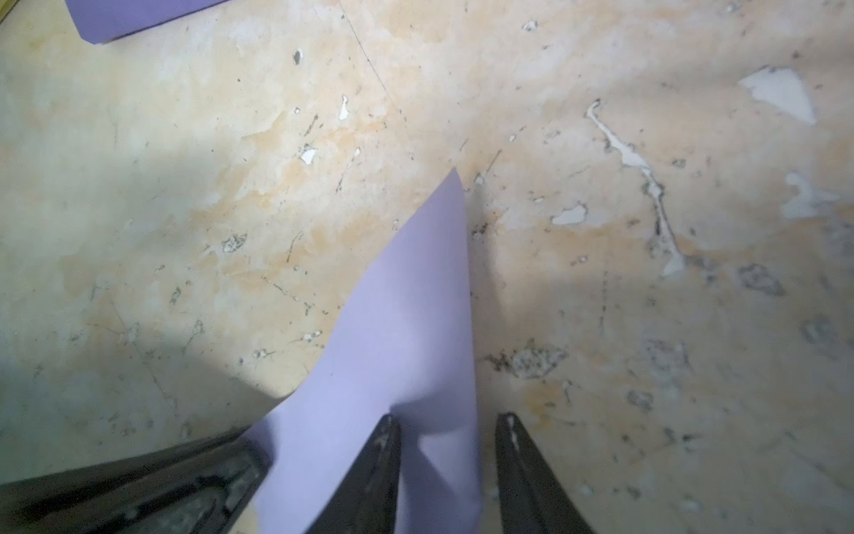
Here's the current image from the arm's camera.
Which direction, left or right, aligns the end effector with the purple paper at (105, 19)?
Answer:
Left.
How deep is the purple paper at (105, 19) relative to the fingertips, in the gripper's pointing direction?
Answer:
Approximately 14.2 cm.
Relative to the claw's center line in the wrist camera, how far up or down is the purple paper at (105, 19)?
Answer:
Up: 12.5 cm.
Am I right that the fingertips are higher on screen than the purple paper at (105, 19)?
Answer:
No.
